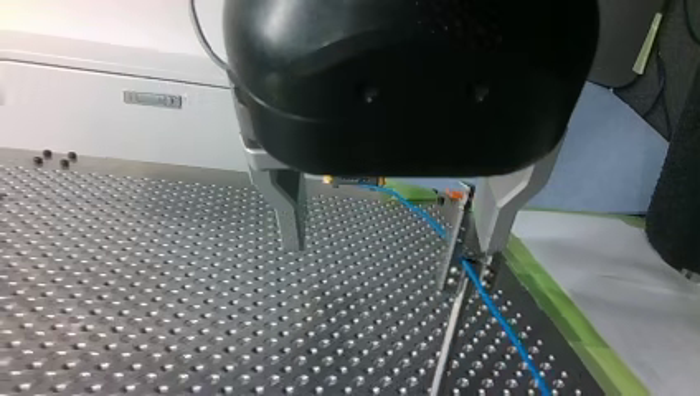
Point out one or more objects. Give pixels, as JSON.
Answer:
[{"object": "blue cable", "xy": [496, 314]}]

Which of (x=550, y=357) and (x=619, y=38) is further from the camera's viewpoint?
(x=619, y=38)

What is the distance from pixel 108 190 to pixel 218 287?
0.238 meters

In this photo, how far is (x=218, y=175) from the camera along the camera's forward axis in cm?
67.7

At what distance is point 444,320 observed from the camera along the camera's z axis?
1.457 feet

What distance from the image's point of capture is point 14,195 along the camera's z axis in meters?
0.529

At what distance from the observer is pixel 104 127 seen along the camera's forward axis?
42.36 inches

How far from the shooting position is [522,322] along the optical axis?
1.518 ft

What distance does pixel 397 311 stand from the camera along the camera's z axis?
17.52 inches

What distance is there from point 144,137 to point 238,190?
0.566 metres

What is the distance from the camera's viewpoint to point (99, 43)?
108.9 centimetres

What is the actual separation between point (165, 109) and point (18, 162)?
0.502m

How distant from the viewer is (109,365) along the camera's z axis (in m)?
0.332

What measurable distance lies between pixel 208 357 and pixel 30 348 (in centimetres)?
11.5

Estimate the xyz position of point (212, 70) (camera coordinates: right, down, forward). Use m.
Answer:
(-0.307, -0.308, 1.077)

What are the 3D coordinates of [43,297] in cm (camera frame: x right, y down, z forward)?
(-23.8, 6.4, 38.4)

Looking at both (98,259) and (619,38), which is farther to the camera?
(619,38)

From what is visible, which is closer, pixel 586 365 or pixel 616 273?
pixel 586 365
